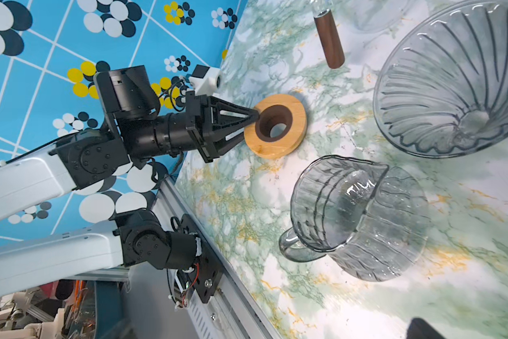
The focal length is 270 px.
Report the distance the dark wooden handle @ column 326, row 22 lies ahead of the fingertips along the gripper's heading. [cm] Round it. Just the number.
29
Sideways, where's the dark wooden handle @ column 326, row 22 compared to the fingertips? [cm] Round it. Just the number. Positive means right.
+7
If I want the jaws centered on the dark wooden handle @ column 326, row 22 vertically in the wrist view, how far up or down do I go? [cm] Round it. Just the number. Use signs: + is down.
-9
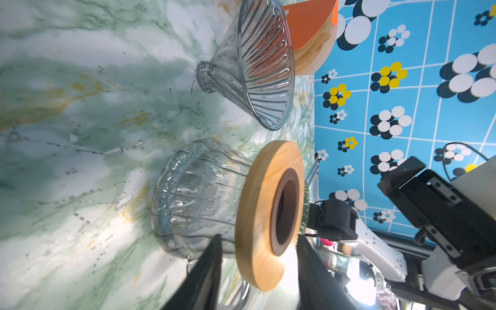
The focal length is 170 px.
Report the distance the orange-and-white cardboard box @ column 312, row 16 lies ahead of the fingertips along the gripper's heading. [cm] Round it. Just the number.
23
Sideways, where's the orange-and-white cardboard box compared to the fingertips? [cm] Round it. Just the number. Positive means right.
+8
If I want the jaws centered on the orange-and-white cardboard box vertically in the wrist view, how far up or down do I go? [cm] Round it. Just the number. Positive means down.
-13
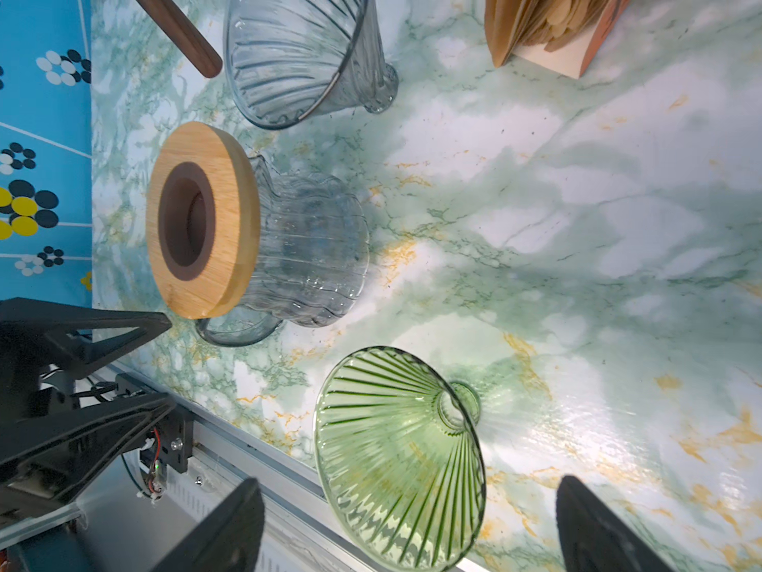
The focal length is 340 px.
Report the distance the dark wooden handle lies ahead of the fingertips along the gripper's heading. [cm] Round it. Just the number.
27
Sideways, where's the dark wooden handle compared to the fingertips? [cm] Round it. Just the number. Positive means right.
-18
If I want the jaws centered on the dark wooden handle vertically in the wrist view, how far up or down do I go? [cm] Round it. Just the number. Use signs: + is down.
-14
